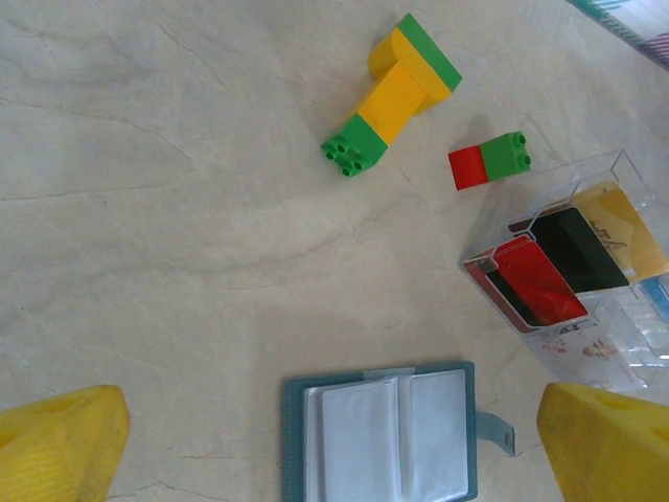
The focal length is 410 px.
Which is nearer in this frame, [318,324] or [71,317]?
[71,317]

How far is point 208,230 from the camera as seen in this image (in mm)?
247

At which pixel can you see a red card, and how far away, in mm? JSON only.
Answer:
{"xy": [538, 279], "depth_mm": 318}

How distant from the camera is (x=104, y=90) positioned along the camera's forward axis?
22.8 cm

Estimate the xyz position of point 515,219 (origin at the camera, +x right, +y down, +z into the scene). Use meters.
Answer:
(0.149, -0.026, 0.326)

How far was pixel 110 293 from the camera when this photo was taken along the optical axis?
0.722 feet

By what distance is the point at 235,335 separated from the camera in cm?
24.9

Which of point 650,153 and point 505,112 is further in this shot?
point 650,153

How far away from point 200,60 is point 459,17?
0.808 ft

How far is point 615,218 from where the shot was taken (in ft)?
0.96

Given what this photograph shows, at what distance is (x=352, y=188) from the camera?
29.7cm

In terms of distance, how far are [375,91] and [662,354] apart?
33.7 cm

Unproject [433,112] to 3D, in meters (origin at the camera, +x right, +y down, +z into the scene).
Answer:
(0.087, -0.116, 0.341)

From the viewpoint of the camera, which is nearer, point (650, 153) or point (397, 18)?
point (397, 18)

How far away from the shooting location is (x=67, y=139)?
217 mm

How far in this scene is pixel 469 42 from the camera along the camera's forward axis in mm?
371

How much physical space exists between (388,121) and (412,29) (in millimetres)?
78

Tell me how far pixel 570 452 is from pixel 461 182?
284 mm
